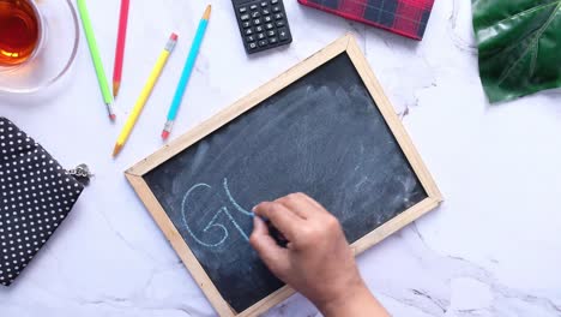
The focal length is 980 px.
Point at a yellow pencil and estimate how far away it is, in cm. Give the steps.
Location: (145, 94)
Edge pixels: (113, 155), (175, 34)
Size in pixels = sqrt((175 - 113)**2 + (155 - 34)**2) = 136 px
True size ~ 18.1 cm
Distance from the camera = focal length * true size / size in pixels = 980 * 18.1 / 136 = 130.4 cm
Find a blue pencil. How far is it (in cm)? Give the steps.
Location: (186, 73)
Edge pixels: (163, 138), (210, 5)
Size in pixels = sqrt((210 - 163)**2 + (138 - 5)**2) = 141 px
True size ~ 18.8 cm
Distance from the camera = focal length * true size / size in pixels = 980 * 18.8 / 141 = 130.7 cm
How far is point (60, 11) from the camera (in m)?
1.306
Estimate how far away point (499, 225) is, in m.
1.351
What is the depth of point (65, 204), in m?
1.309
